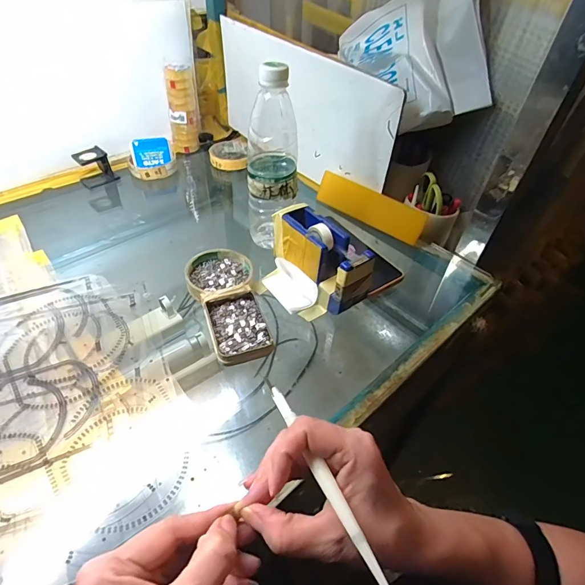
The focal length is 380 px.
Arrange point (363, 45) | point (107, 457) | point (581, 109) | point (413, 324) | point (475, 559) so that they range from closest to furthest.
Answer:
point (475, 559) → point (107, 457) → point (581, 109) → point (363, 45) → point (413, 324)

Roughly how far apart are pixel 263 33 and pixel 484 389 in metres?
1.123

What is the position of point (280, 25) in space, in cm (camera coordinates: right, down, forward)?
(-2.7, -59.2, 84.3)

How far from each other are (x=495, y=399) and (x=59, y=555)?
1.277 meters

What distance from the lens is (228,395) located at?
365 mm

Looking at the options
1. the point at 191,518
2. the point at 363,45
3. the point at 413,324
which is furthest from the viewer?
the point at 413,324

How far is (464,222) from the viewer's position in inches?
23.93

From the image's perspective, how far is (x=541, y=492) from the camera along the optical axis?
1133mm

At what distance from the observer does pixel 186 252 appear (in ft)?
2.679

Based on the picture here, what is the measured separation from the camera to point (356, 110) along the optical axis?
1.864 feet

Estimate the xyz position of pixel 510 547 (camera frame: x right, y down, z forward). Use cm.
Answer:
(15.6, 18.2, 27.2)

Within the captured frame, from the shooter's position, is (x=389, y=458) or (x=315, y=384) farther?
(x=389, y=458)

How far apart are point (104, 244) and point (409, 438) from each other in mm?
1000

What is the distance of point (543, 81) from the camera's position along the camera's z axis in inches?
15.93

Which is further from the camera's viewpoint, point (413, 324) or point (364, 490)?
point (413, 324)

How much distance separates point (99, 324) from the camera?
41.8cm

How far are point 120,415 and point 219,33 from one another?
2.338ft

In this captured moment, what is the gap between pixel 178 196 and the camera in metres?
0.857

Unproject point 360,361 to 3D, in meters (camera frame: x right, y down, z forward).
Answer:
(0.113, 0.114, 0.631)

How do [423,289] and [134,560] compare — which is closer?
[134,560]

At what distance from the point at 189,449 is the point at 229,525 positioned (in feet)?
0.384

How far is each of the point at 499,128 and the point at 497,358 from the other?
2.814ft

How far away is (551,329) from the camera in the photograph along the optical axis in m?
1.501
